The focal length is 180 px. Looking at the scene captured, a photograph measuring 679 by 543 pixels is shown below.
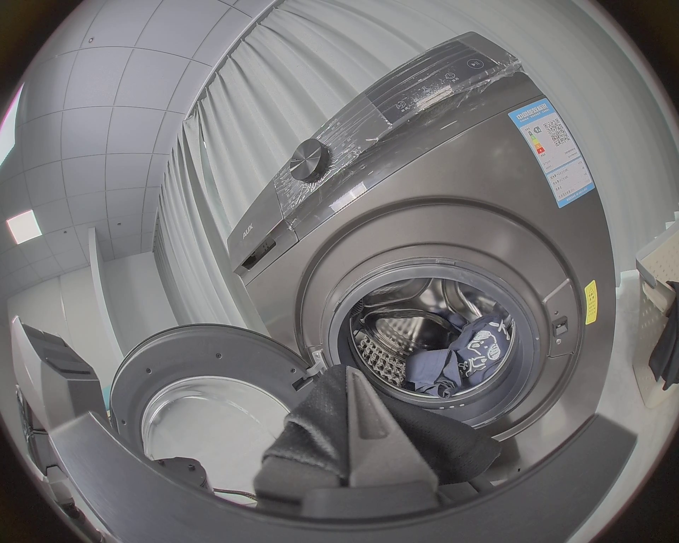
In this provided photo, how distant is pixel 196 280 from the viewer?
1.519 meters

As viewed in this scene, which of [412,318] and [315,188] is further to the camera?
[412,318]

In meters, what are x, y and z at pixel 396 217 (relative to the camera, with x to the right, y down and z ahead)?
(0.067, -0.064, 0.211)

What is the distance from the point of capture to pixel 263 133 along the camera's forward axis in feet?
3.012

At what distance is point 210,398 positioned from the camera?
0.205m

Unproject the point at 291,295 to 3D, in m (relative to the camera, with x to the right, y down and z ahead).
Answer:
(-0.089, 0.045, 0.323)

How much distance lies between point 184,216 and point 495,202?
2.141 metres

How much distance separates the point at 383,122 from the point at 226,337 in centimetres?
38.1

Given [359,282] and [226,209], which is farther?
[226,209]

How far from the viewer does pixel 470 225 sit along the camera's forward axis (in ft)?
0.567

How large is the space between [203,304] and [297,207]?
1.895 metres

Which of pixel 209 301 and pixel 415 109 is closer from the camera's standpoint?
pixel 415 109

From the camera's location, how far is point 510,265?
0.161m

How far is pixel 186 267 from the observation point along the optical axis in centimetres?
163.5

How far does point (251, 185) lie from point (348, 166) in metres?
1.105

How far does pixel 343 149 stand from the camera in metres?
0.204

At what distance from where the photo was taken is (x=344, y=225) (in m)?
0.237
